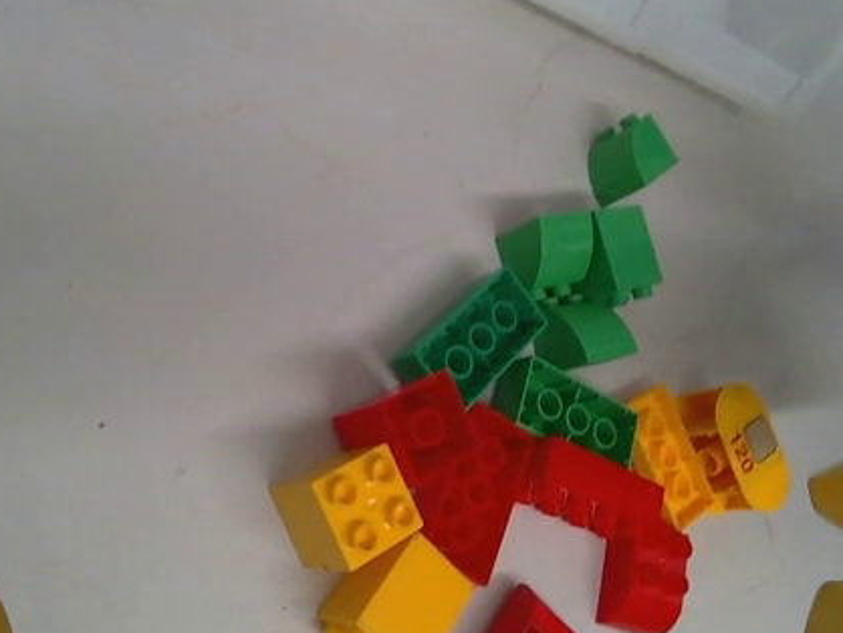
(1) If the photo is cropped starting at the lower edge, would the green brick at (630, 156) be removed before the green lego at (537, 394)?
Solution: no
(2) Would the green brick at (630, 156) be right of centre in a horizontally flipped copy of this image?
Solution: no
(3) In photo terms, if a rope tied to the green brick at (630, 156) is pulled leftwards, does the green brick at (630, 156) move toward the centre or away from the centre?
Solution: toward the centre
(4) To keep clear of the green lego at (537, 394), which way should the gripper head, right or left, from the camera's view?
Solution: left
